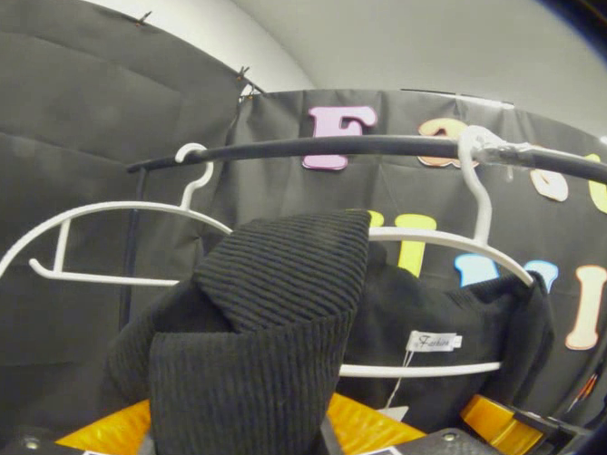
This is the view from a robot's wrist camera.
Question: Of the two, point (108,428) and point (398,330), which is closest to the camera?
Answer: point (108,428)

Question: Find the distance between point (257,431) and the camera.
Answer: 3 inches

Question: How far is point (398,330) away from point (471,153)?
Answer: 6 inches

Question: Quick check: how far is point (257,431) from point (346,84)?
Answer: 124 inches

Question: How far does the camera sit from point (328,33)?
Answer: 77 inches

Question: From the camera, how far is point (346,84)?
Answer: 104 inches

